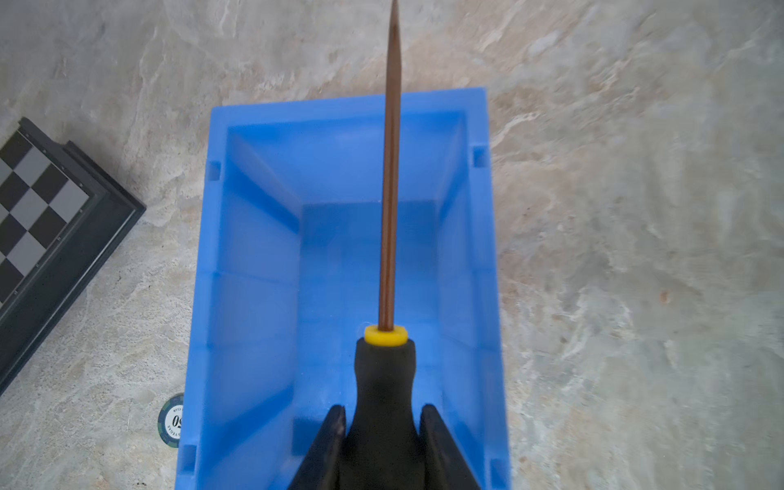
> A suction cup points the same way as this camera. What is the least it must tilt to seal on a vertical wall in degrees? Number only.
78
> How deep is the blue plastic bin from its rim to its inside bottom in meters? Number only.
0.109
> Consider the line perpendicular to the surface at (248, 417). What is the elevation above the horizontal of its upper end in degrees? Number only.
1
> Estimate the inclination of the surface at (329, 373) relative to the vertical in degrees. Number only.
87
